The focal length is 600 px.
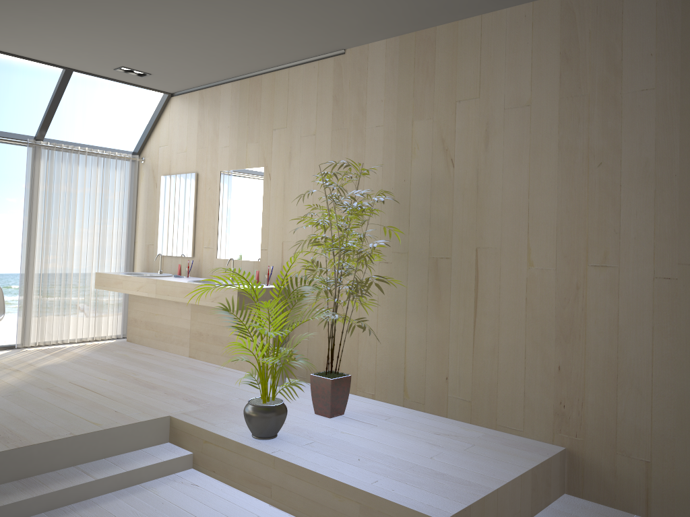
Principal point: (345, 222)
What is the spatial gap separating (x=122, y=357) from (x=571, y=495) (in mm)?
4157

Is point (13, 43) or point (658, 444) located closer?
point (658, 444)

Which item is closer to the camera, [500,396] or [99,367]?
[500,396]

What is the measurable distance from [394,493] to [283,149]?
327cm

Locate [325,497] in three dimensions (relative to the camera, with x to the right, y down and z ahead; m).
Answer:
(-0.10, 1.36, 2.95)

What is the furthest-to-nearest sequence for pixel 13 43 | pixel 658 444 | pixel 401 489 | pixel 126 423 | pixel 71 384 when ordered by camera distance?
1. pixel 13 43
2. pixel 71 384
3. pixel 126 423
4. pixel 658 444
5. pixel 401 489

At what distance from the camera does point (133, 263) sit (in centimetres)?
676

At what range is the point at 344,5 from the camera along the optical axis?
399cm

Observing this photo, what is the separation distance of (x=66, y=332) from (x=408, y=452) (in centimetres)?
437

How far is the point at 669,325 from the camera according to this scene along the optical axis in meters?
3.20

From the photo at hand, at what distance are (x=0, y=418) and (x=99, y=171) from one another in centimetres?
338

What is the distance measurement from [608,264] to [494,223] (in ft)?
2.48

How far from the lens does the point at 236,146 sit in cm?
575

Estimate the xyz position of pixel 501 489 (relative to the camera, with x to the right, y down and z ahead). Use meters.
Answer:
(0.76, 1.30, 2.91)

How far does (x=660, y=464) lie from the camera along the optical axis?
3195mm

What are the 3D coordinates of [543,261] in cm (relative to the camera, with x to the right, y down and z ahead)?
(122, 24, 368)

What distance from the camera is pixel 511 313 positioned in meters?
3.80

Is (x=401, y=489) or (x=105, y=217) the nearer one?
(x=401, y=489)

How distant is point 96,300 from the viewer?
6512mm

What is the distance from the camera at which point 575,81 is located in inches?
142

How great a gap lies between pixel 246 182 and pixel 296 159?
69 cm

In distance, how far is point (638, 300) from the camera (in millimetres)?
3311

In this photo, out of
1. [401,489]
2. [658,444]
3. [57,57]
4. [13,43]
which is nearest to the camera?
[401,489]
